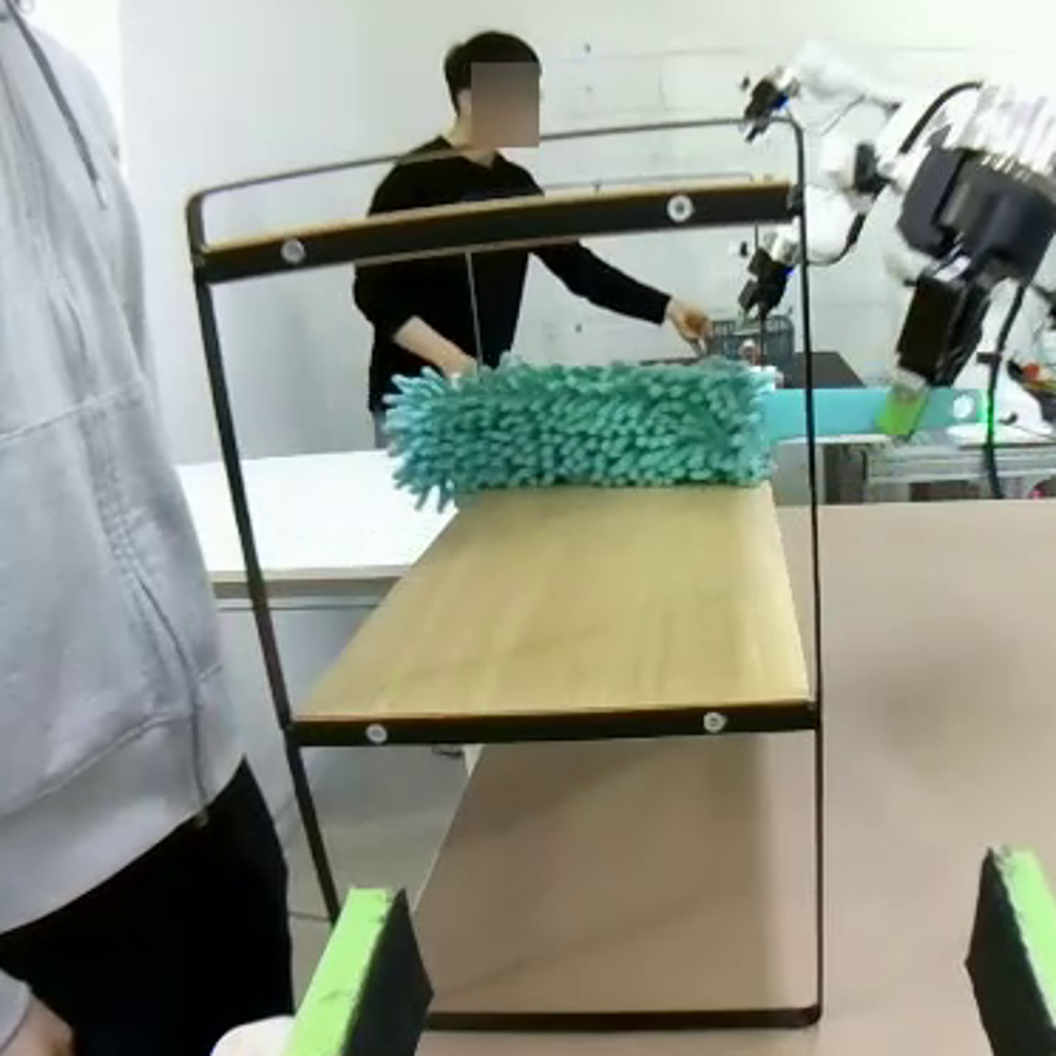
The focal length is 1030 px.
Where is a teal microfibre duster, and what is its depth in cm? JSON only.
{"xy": [520, 427], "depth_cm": 66.9}
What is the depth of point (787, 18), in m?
3.210
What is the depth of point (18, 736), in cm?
42.5
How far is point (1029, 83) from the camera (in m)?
0.542
